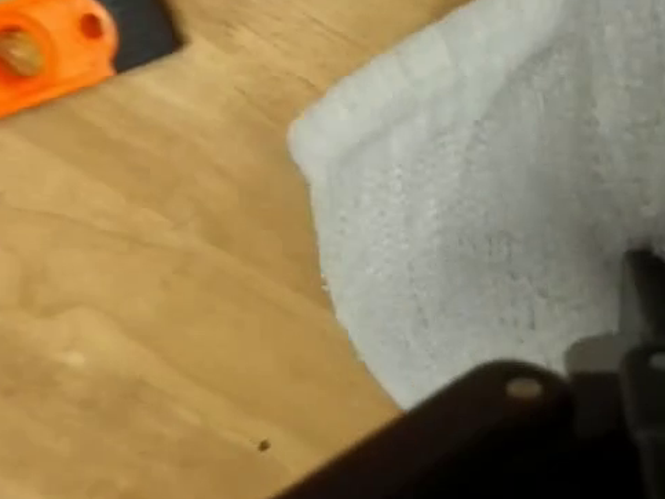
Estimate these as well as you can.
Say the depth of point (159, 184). around 0.441 m
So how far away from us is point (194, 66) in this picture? around 0.419 m
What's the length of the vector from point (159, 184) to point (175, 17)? around 0.071 m
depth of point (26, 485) around 0.505 m
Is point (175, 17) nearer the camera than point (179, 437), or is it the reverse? point (175, 17)
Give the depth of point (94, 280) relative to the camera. around 0.461 m
